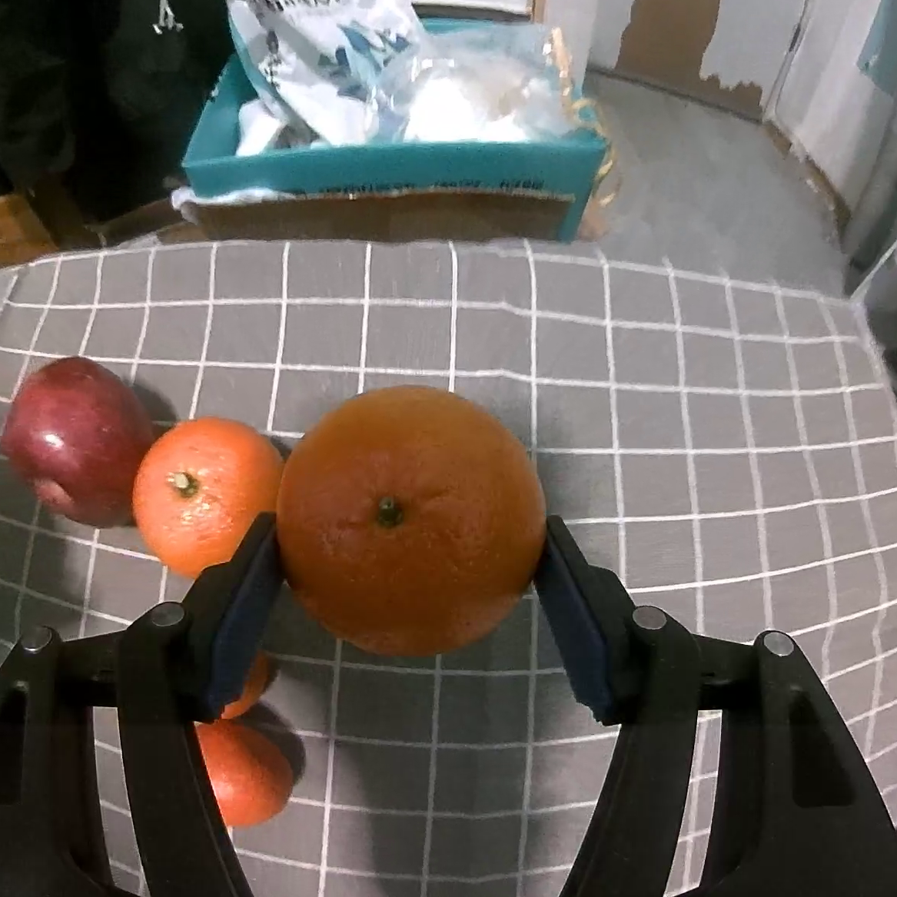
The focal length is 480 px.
(1) Which direction should a lid resting on the red apple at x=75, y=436 be shifted in the image to cover the large orange at x=413, y=523 instead, left or right?
Solution: right
(2) If the large orange at x=413, y=523 tows the red apple behind it, which way is the pair heading in the image, left or right?
Solution: right
(3) Suppose scene points in front of the lens get negative z values. Which object's z is the maximum of the two, the large orange at x=413, y=523 or the red apple?
Solution: the large orange
